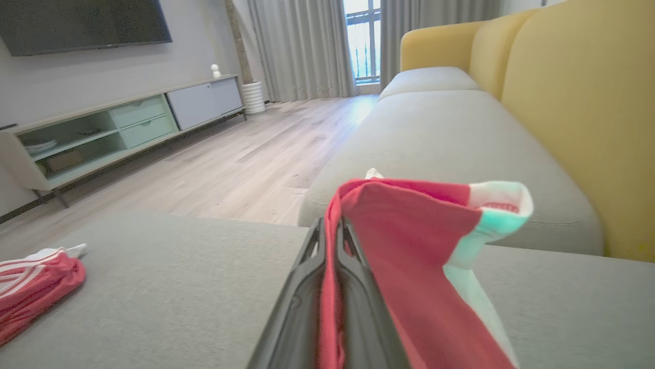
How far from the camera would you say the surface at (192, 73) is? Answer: 262 centimeters.
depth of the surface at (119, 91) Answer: 200 centimeters.
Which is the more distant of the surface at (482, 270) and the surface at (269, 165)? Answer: The surface at (269, 165).
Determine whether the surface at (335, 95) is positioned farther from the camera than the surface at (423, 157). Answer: Yes.
